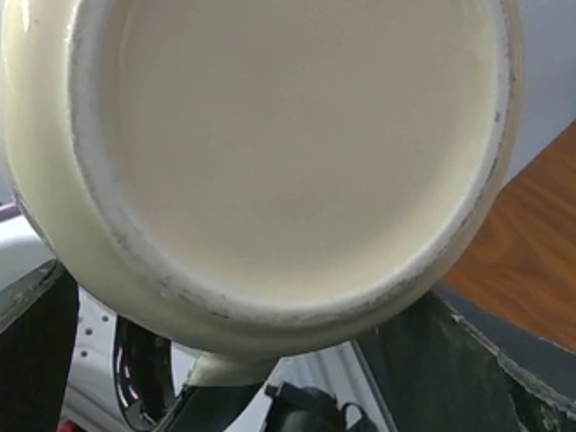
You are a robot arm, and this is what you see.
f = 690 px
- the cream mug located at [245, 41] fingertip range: 2.6 in.
